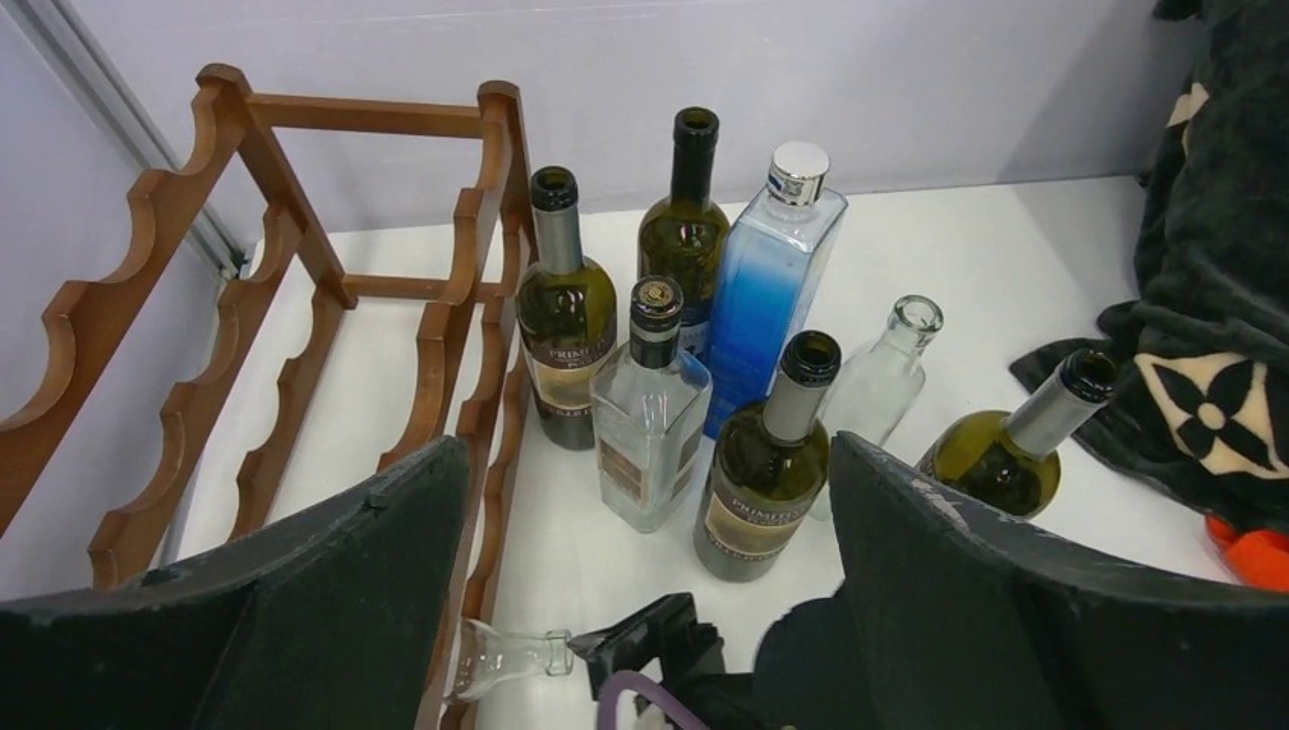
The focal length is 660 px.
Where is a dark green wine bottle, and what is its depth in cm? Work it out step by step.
Pixel: (566, 300)
Edge pixels: (517, 308), (614, 308)
Apparent size = 614 - 517 = 97 px
Physical size: about 6.9 cm
Distance from the camera = focal length * physical size / apparent size = 660 * 6.9 / 97 = 46.9 cm
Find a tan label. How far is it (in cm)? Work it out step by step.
Pixel: (750, 531)
Edge pixels: (709, 503), (790, 538)
Apparent size = sqrt((790 - 709)^2 + (538 - 503)^2) = 88 px
Physical size: about 6.1 cm
Distance from the camera = focal length * physical size / apparent size = 660 * 6.1 / 88 = 45.7 cm
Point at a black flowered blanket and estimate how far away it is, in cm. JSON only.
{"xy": [1187, 432], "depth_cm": 57.9}
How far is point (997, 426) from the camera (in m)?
0.397
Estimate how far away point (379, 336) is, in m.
0.675
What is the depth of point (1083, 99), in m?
0.775
